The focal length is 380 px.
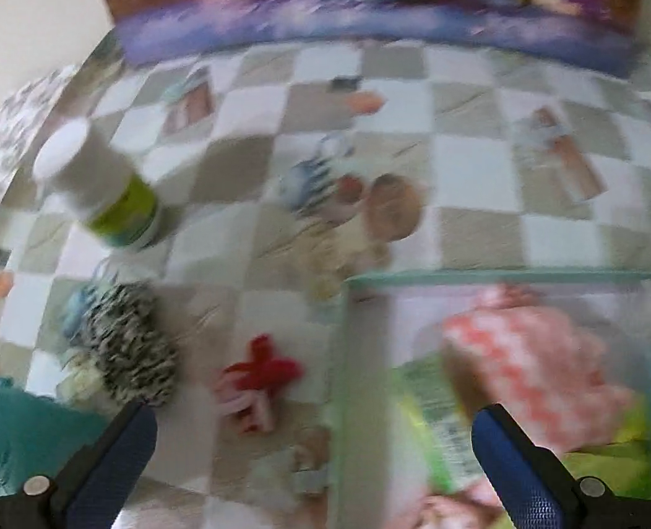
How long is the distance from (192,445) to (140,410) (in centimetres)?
13.5

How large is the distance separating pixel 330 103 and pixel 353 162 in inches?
2.77

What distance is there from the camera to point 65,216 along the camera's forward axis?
0.977 ft

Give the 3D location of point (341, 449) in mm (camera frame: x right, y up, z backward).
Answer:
(9, -94, -177)

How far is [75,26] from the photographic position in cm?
40.1

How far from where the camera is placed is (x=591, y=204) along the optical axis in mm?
230

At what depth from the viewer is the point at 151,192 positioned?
0.257m

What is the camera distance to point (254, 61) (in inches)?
13.69

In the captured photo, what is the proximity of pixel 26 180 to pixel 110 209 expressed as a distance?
21.7 centimetres

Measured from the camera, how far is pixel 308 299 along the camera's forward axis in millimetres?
232

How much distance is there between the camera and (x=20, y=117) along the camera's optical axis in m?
0.420

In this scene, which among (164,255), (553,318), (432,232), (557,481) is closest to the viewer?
(557,481)

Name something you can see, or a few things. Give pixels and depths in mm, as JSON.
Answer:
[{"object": "teal pouch", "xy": [13, 437], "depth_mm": 127}, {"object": "black-and-white spotted scrunchie", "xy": [130, 344], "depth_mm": 200}, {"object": "orange-white chevron cloth", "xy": [533, 357], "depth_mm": 145}, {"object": "green-rimmed tray", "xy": [339, 414], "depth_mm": 176}, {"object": "red bow clip", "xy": [263, 370], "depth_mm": 197}]

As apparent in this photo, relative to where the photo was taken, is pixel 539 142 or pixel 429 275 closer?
pixel 429 275

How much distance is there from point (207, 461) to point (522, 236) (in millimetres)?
245

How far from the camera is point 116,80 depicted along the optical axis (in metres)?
0.388

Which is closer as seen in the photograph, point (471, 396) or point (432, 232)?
point (471, 396)

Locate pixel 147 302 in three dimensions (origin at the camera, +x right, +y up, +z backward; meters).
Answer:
(-0.118, -0.024, -0.232)
